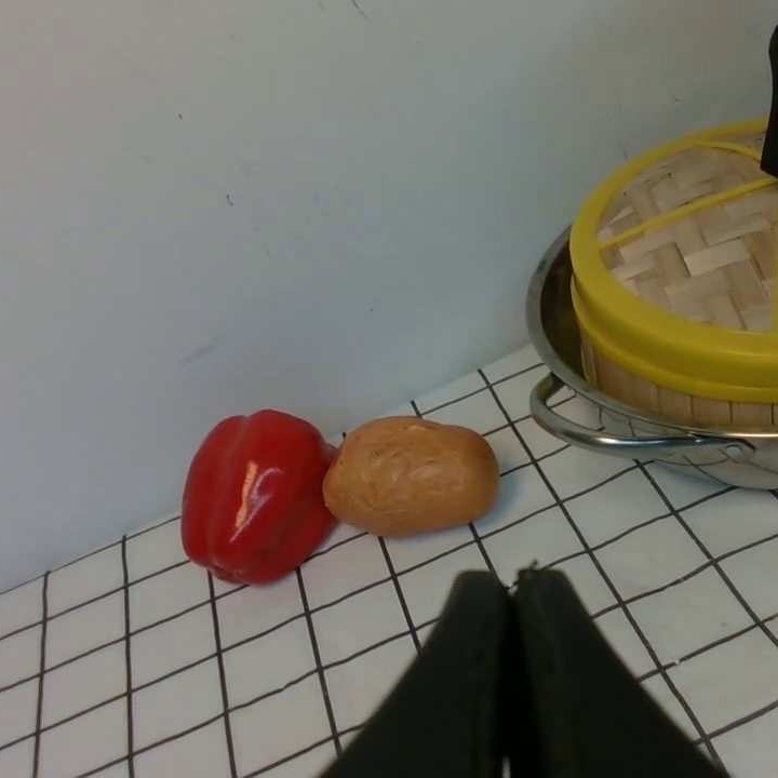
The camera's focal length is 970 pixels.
Jaw opening for the red bell pepper seen at x=256, y=517 (m)? Number only.
0.075
The red bell pepper seen at x=256, y=517 is how far from the camera (m)? Number only.
0.504
